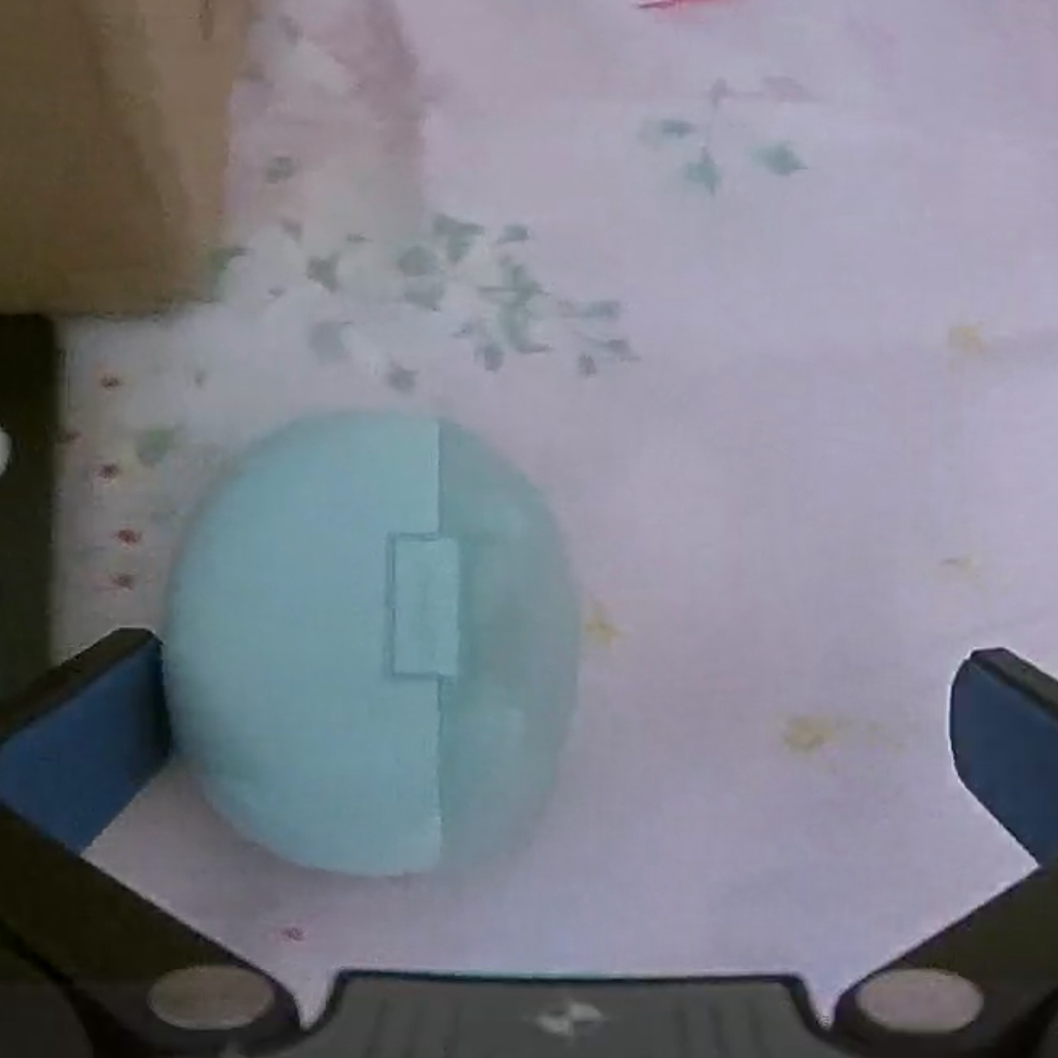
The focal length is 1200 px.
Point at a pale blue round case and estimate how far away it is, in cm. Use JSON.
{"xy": [371, 645], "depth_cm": 12.1}
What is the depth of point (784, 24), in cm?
21.7
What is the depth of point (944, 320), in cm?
18.8
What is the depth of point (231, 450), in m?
0.16
